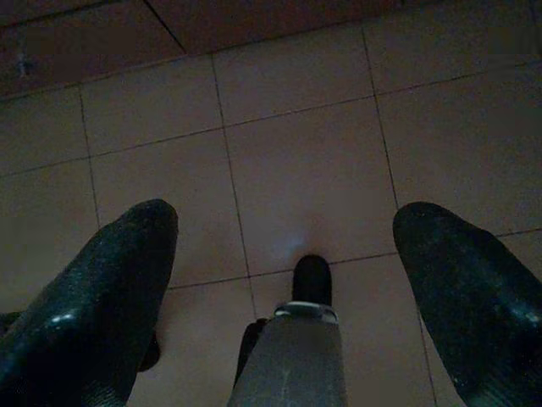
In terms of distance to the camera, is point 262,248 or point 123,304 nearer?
point 123,304

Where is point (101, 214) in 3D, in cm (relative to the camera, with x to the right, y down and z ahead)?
(-34.1, 2.9, 68.5)

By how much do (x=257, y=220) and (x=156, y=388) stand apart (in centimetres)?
38.1

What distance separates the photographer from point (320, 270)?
0.607m

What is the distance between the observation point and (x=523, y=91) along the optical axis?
0.585m

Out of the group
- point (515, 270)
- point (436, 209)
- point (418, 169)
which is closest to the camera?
point (515, 270)

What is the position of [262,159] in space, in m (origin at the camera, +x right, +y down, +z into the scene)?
(-0.016, -0.075, 0.647)

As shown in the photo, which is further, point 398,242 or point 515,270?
point 398,242

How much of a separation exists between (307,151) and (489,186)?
0.321 metres

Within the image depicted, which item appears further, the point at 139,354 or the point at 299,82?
the point at 299,82

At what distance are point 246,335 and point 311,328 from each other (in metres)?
0.070

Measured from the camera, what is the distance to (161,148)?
673 millimetres

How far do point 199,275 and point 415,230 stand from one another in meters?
0.612

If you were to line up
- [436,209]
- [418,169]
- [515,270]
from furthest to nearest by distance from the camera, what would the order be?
[418,169], [436,209], [515,270]

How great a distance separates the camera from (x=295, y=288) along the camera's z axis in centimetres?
62.0

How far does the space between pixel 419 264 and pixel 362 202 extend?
551 millimetres

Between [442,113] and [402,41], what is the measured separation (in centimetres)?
14.8

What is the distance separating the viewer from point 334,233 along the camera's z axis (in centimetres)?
62.6

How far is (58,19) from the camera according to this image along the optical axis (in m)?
0.477

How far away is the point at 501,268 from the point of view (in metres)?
0.062

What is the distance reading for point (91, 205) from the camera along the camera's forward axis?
27.10 inches

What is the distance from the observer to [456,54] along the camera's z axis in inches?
23.62

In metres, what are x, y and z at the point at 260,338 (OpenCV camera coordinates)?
(-0.008, 0.097, 0.239)
